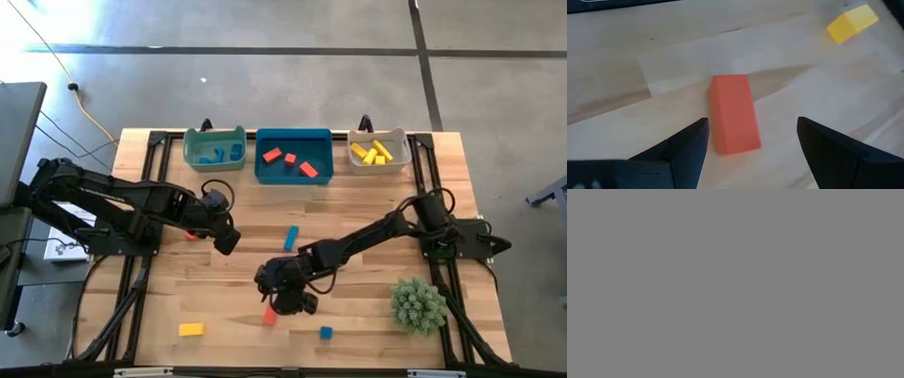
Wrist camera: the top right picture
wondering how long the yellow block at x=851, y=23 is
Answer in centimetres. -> 6.9
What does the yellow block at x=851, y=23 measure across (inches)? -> 1.3
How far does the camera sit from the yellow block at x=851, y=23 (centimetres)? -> 22.3
